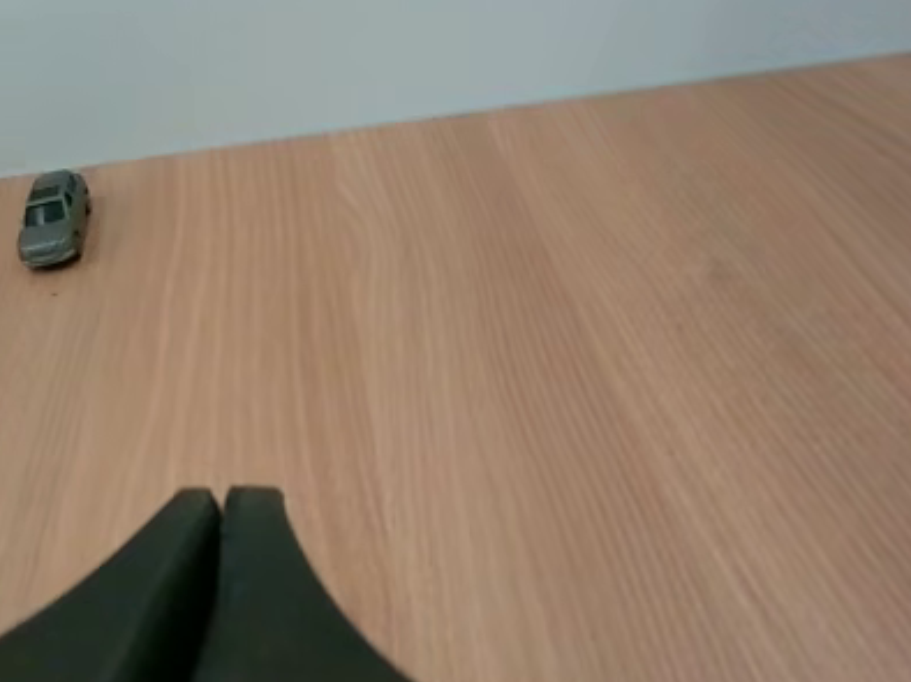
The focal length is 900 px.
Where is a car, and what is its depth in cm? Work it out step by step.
Position in the image: (56, 211)
Opposite edges: (26, 214), (87, 227)
Span in the image = sqrt((87 - 26)^2 + (227 - 214)^2) = 62 px
True span: about 2.8 cm
Depth = focal length * true span / span in the image = 900 * 2.8 / 62 = 40.6 cm
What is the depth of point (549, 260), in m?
0.367
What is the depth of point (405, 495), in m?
0.277
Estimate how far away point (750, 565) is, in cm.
24.2
